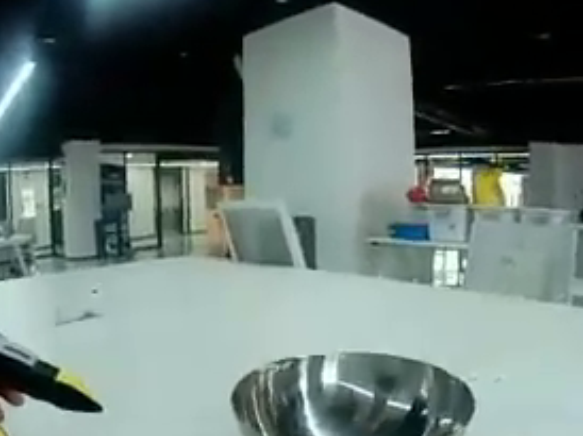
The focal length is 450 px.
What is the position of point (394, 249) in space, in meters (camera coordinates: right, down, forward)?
(0.734, 0.216, 3.140)

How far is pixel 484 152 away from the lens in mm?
6574

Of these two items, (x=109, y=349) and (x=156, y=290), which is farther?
(x=156, y=290)

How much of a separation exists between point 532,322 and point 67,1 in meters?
3.801

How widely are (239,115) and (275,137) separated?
71.0 cm

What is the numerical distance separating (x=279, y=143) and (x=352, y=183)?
73.1 cm

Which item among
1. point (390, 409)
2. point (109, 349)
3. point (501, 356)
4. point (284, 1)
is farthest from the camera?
point (284, 1)

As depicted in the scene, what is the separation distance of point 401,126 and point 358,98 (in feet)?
2.008

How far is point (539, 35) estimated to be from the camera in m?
3.729

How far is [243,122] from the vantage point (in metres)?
3.957

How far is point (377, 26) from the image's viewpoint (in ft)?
11.831

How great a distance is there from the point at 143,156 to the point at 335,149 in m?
4.105

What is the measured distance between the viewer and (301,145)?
3500 mm

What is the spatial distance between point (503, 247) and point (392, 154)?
203.4cm

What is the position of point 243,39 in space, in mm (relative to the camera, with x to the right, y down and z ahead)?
(-432, -1690, 3971)

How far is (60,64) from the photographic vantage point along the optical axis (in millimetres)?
4275

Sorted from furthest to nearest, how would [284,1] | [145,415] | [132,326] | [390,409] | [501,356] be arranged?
[284,1] > [132,326] > [501,356] > [145,415] > [390,409]

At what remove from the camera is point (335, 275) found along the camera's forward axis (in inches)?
59.51

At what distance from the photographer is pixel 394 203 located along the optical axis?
12.103ft

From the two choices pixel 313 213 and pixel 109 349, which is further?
pixel 313 213

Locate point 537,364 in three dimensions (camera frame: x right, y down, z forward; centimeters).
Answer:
(38.7, 21.5, 59.9)

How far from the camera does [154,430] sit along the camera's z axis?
1.439 feet

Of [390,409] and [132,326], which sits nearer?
[390,409]
